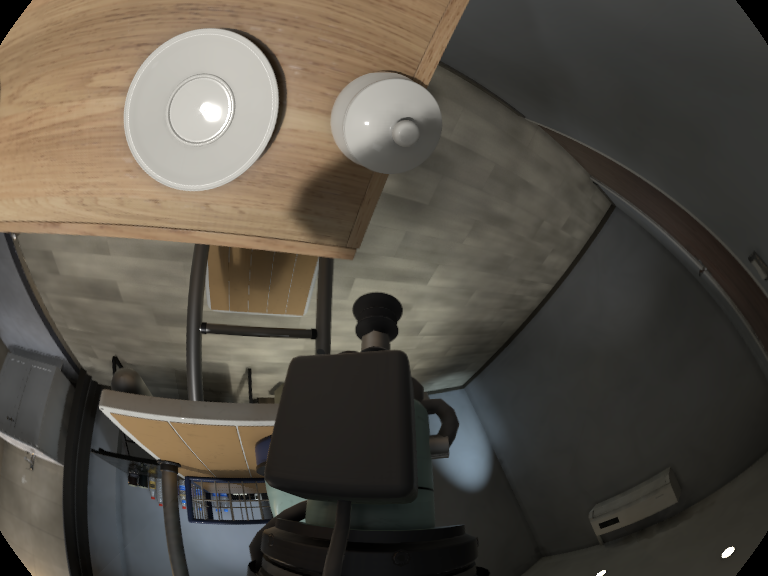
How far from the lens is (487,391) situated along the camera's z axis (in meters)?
2.88

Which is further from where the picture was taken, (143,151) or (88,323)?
(88,323)

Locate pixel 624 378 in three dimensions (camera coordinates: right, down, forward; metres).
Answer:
(1.942, 0.731, 1.522)

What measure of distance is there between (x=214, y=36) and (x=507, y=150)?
1.40m

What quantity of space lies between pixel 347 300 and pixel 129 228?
1383 mm

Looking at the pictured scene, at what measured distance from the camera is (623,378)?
1.53 meters

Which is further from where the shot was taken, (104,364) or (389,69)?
(104,364)

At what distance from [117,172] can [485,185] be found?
4.745 ft

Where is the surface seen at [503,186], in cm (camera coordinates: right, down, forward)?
(65.2, -55.4, 132.8)

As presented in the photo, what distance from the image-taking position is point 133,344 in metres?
1.27

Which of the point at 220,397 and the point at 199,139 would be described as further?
the point at 220,397

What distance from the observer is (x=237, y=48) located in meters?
0.14

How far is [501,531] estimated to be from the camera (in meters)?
1.82

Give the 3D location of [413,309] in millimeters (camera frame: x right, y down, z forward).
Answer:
(198, 144, 1828)

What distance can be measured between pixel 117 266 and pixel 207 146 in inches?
55.14

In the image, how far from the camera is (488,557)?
156.8 cm

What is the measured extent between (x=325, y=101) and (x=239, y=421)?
0.35m

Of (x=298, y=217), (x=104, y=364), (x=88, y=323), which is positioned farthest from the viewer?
(x=104, y=364)

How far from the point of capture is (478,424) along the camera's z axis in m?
2.86

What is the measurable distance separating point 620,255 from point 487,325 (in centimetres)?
136.6

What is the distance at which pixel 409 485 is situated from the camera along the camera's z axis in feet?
0.14

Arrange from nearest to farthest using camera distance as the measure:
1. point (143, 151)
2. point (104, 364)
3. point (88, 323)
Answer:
point (143, 151) < point (88, 323) < point (104, 364)

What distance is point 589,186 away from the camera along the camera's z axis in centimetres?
150.2
